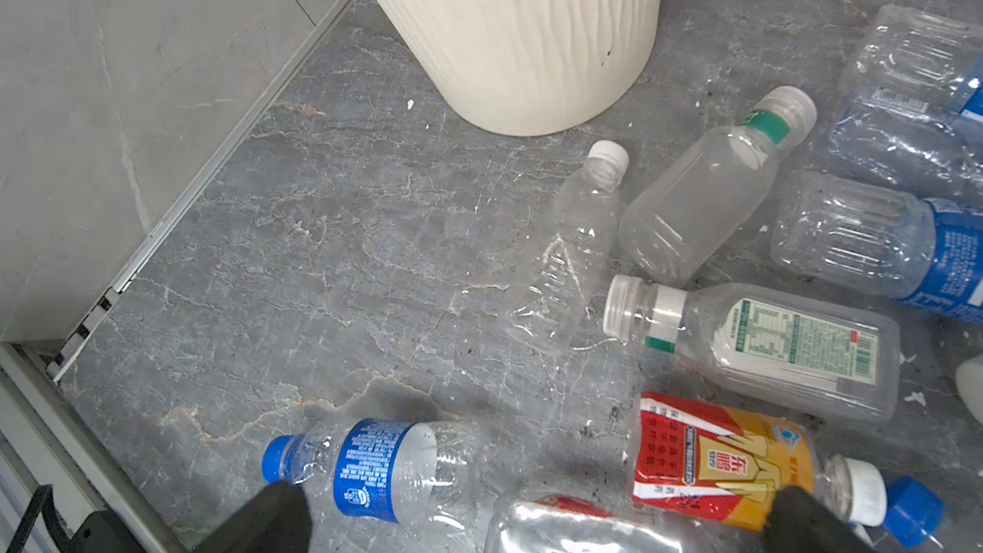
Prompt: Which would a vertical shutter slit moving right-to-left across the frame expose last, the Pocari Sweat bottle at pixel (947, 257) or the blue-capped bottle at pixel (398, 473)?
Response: The blue-capped bottle.

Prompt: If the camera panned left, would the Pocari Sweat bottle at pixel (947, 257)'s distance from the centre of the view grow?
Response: Yes.

